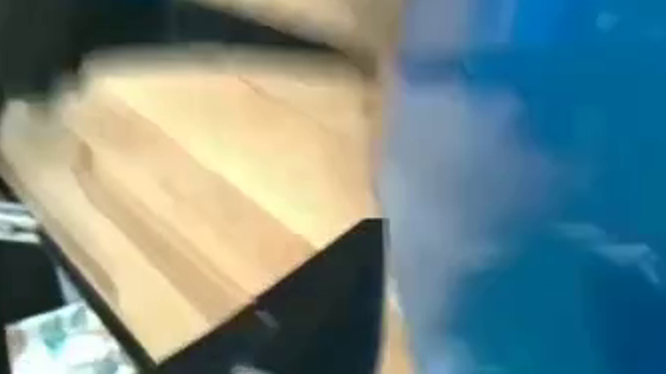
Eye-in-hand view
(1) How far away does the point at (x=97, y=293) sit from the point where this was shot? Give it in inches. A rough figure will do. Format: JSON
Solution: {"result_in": 17}
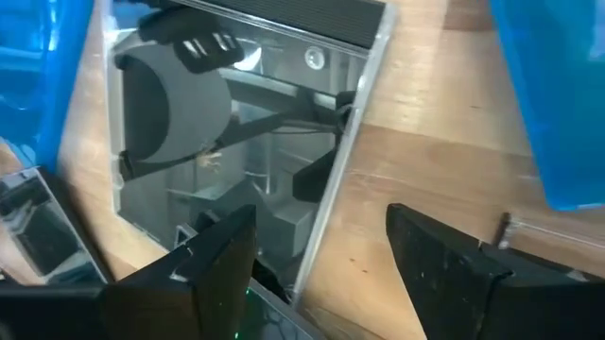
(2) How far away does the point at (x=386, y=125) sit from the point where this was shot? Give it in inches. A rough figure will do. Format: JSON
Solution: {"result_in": 5}
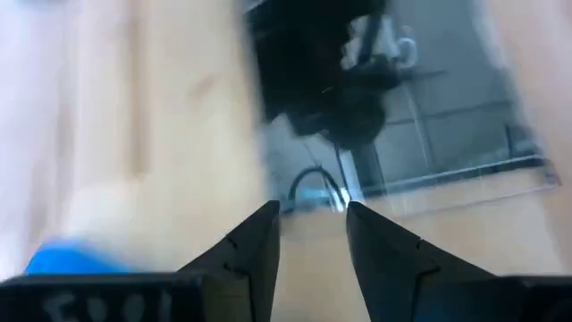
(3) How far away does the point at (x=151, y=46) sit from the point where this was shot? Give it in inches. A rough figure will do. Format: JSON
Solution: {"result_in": 7}
